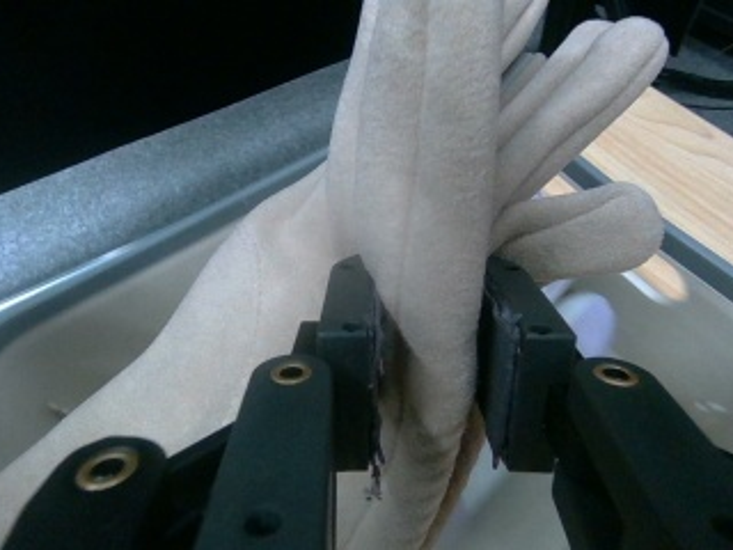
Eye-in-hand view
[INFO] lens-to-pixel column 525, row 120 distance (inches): 3.9
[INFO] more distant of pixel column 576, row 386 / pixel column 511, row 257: pixel column 511, row 257
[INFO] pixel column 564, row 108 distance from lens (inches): 3.8
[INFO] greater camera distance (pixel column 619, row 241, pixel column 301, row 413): pixel column 619, row 241
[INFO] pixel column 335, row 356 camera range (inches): 2.8
